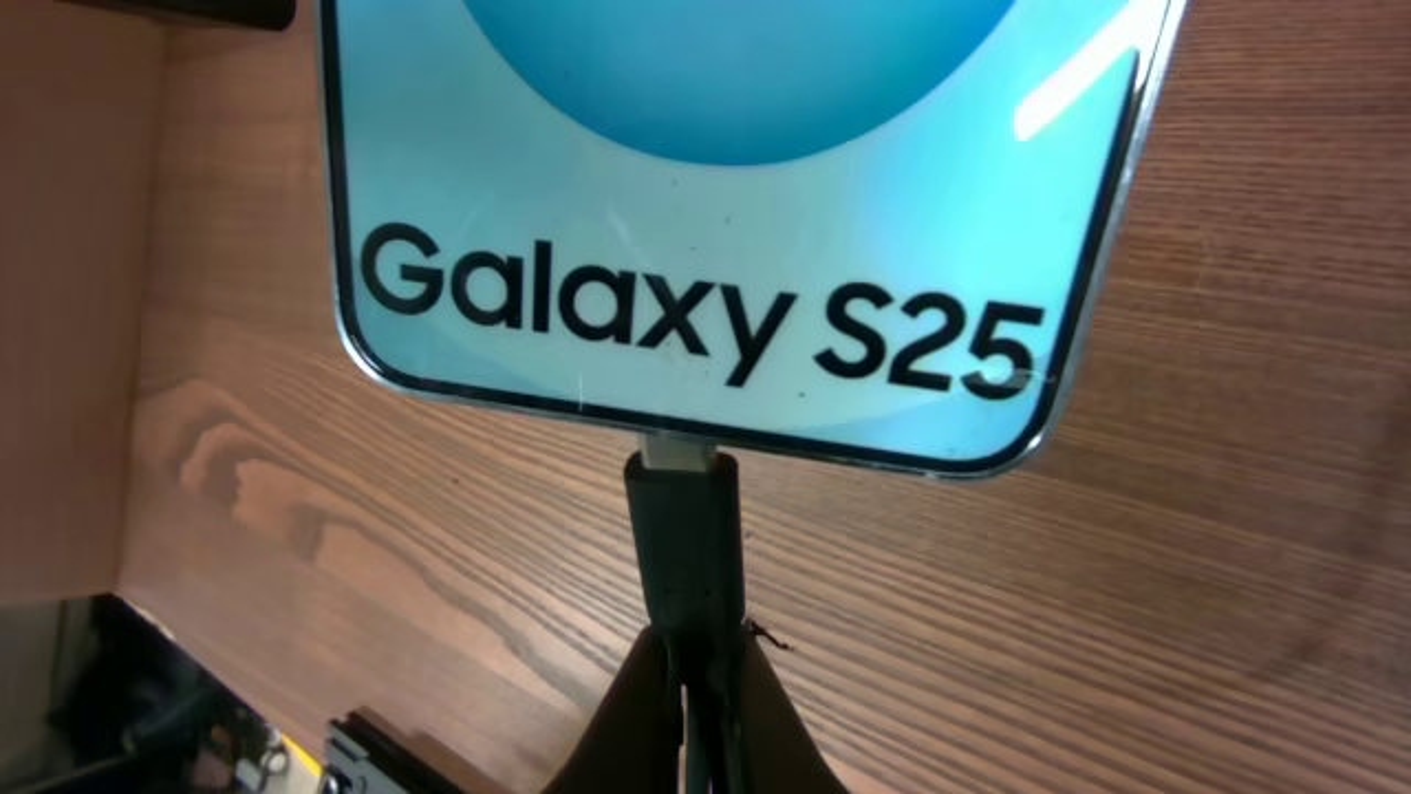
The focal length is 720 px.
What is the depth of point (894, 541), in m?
0.293
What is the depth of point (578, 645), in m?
0.382
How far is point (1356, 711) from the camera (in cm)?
21.7
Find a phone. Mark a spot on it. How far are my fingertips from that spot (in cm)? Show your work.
Where the fingertips would meet: at (696, 658), depth ≈ 9.5 cm
Phone: at (728, 219), depth ≈ 6.2 cm
Ahead = object depth − fingertip depth = 6.2 − 9.5 = -3.3 cm
Right of the fingertips ≈ 0.3 cm
Down from the fingertips ≈ -5.0 cm
Total distance = √(ahead² + right² + down²) = √((-3.3)² + 0.3² + (-5.0)²) = 6.0 cm
